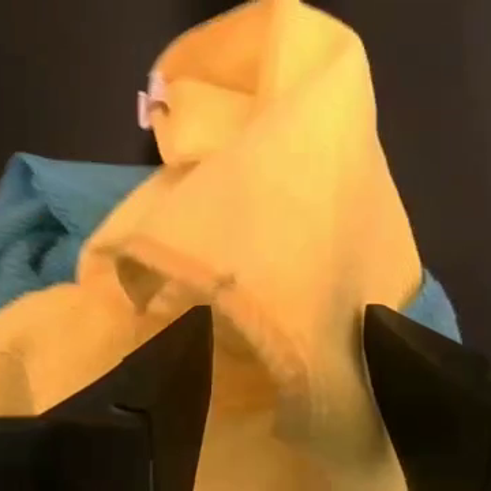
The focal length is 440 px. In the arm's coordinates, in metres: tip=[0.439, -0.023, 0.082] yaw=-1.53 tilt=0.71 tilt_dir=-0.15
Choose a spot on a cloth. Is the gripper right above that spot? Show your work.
Cloth: at (12, 257)
Where the gripper would land: (288, 322)
Gap right in the picture ≈ -0.087 m
Gap up in the picture ≈ 0.031 m
Picture right, in the arm's axes = (cos(yaw), sin(yaw)) = (cos(-1.53), sin(-1.53)) = (0.041, -0.999)
Picture up, in the arm's axes = (-sin(yaw), cos(yaw)) = (0.999, 0.041)
Move = gap right × picture right + gap up × picture up = -0.087 × (0.041, -0.999) + 0.031 × (0.999, 0.041) = (0.027, 0.088) m
Target = tip + move = (0.439, -0.023) + (0.027, 0.088) = (0.466, 0.065) m
Distance to move = √(0.027² + 0.088²) = 0.092 m
Lined up (within 0.02 m)? 0.092 ≥ 0.02, so no
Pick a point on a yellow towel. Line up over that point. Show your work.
Yellow towel: at (261, 231)
Where the gripper would land: (288, 322)
Gap right in the picture ≈ -0.007 m
Gap up in the picture ≈ 0.023 m
Picture right, in the arm's axes = (cos(yaw), sin(yaw)) = (cos(-1.53), sin(-1.53)) = (0.041, -0.999)
Picture up, in the arm's axes = (-sin(yaw), cos(yaw)) = (0.999, 0.041)
Move = gap right × picture right + gap up × picture up = -0.007 × (0.041, -0.999) + 0.023 × (0.999, 0.041) = (0.023, 0.008) m
Target = tip + move = (0.439, -0.023) + (0.023, 0.008) = (0.462, -0.015) m
Distance to move = √(0.023² + 0.008²) = 0.024 m
Lined up before moving (within 0.02 m)? 0.024 ≥ 0.02, so no
